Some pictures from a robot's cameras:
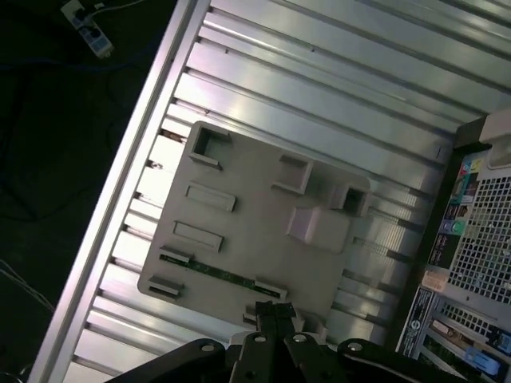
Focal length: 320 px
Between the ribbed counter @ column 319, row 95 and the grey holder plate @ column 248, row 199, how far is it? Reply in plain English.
Around 15.0 cm.
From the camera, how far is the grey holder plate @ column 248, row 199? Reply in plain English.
I'd estimate 36.1 cm.
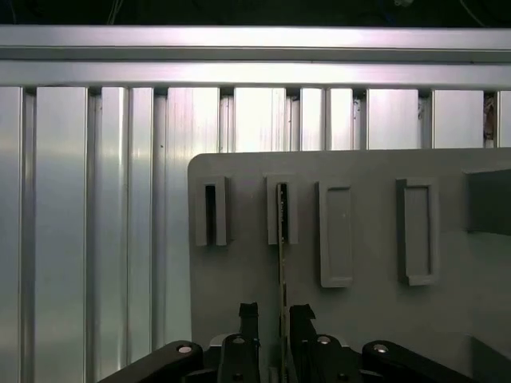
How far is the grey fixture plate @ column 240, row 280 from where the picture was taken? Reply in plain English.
I'd say 18.0 cm.
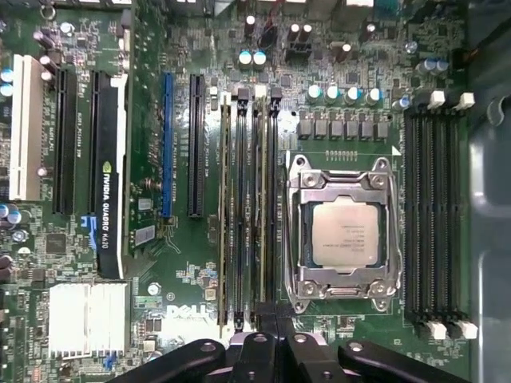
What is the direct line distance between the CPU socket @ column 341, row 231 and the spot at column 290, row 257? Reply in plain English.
That's roughly 3.7 cm.
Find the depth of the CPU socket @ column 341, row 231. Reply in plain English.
20.2 cm, roughly.
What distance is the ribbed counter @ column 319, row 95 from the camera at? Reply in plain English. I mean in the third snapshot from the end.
It's 37.5 cm away.
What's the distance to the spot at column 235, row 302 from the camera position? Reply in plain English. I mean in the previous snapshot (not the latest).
18.0 cm from the camera.
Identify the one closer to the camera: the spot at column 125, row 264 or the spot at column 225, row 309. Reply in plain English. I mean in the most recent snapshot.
The spot at column 125, row 264 is closest.
